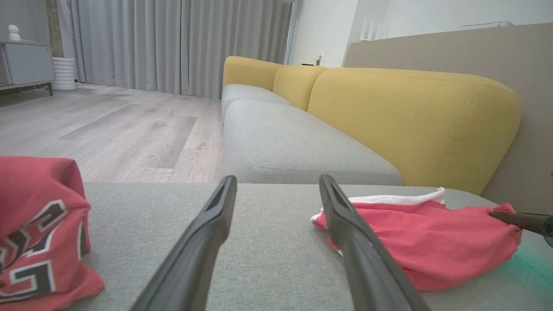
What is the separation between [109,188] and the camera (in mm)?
314

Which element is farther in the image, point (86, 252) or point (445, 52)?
point (445, 52)

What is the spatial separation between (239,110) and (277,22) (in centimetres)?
275.4

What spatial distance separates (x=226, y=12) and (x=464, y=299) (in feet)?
12.234

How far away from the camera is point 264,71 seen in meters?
2.590

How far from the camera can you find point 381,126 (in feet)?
2.901

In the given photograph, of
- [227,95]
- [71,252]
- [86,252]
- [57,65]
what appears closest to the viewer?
[71,252]

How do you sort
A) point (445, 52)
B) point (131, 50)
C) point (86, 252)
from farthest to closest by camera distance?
point (131, 50) → point (445, 52) → point (86, 252)

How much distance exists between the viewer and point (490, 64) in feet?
2.560

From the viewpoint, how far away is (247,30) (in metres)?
3.122

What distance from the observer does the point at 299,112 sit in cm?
131.1

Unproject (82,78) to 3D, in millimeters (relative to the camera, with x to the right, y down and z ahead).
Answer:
(-2757, -1233, 2858)

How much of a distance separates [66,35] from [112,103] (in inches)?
59.00

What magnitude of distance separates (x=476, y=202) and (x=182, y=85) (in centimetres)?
358.3

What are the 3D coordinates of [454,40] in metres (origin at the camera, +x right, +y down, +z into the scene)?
(0.804, -0.567, 0.916)

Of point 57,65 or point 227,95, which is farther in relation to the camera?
point 57,65

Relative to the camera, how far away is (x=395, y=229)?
23.4cm

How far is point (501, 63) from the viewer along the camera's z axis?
74.5cm

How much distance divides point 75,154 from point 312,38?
2.412m

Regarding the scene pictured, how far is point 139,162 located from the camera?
1136mm

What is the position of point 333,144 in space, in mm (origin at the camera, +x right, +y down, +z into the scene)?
(201, -75, 757)

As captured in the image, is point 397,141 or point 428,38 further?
point 428,38

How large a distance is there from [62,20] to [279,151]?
12.157ft
